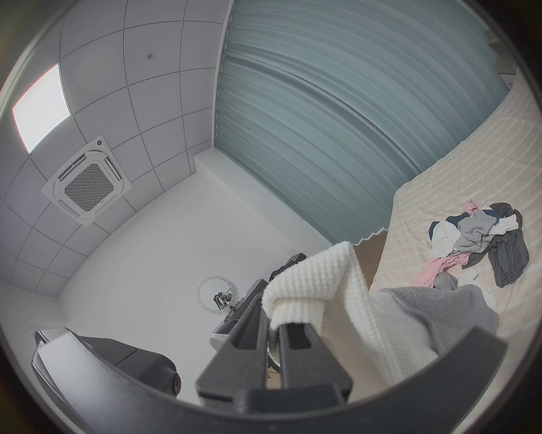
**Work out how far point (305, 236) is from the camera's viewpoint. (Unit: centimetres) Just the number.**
216.9

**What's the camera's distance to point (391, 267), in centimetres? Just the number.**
61.2

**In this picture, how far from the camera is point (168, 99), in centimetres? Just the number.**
120.4

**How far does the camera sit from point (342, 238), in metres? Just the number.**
2.024

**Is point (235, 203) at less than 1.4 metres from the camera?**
no

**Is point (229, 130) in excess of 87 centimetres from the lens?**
yes

